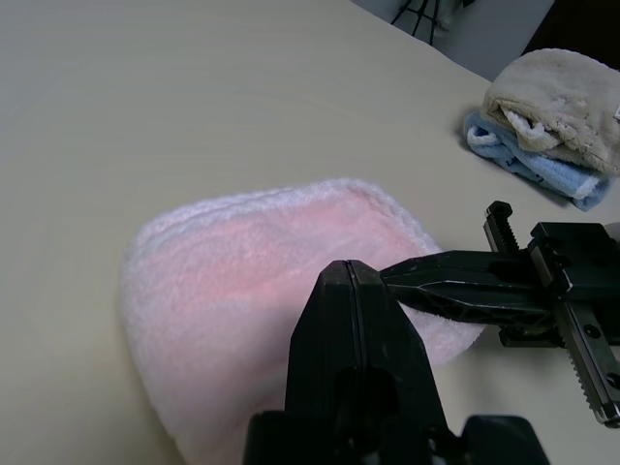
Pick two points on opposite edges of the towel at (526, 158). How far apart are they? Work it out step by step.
Real span: about 15.5 cm
Edges: (464, 127), (603, 197)
Span in the image = sqrt((603 - 464)^2 + (197 - 127)^2) = 156 px
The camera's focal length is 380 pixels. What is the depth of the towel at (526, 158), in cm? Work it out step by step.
Distance from the camera = focal length * real span / span in the image = 380 * 15.5 / 156 = 37.8 cm
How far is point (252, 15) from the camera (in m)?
0.551
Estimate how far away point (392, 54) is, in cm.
59.0
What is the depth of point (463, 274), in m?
0.189
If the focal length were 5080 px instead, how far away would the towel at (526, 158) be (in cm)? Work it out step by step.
Distance from the camera = focal length * real span / span in the image = 5080 * 15.5 / 156 = 504.7 cm
